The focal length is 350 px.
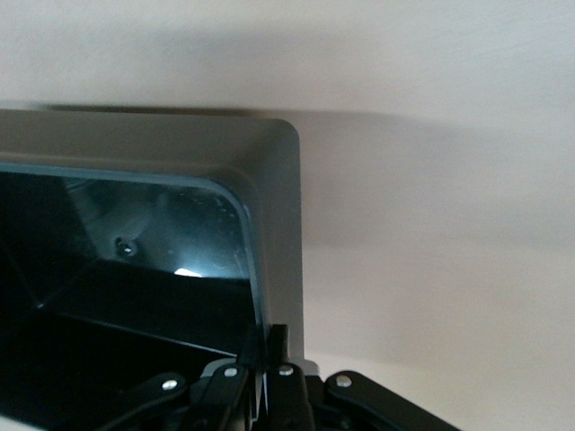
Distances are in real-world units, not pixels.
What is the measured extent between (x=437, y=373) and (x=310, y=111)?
29.9 centimetres

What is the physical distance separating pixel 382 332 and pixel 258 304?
23.8cm

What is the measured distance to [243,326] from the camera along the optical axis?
304mm

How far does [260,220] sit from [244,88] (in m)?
0.150

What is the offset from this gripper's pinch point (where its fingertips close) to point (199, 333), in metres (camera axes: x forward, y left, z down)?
(0.152, 0.071, 0.046)

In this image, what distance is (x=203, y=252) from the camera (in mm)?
302

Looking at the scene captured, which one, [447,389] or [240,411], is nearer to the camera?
[240,411]

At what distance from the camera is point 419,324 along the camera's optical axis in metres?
0.336

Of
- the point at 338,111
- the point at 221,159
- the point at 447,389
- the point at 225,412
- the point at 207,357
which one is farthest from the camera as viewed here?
the point at 447,389

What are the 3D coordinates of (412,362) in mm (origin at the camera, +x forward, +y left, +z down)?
(362, -129, 152)

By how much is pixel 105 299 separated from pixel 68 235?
7.2 centimetres

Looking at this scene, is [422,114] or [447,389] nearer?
[422,114]

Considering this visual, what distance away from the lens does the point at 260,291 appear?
151 millimetres

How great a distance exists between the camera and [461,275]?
0.301 m

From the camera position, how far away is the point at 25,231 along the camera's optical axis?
13.00 inches

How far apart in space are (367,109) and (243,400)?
0.205m

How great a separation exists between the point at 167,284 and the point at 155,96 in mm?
171

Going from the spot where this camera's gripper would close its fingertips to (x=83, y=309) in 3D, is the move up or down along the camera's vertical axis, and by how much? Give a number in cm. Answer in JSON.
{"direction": "down", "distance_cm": 3.4}

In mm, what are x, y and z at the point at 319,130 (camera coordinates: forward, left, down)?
(261, -22, -65)

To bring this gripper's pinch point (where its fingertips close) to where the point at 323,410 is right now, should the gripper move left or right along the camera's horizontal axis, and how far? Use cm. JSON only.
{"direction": "right", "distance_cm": 2.1}

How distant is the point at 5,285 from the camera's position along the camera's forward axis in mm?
324

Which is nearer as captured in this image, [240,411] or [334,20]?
[240,411]

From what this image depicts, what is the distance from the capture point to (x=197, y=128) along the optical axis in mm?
189

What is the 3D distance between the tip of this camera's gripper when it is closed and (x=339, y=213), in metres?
0.154

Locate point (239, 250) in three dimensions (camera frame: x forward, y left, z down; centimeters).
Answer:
(28.6, 4.1, 2.7)

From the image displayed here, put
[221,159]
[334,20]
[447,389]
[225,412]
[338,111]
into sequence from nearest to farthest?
[225,412] < [221,159] < [334,20] < [338,111] < [447,389]

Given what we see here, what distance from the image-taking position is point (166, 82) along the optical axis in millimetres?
267
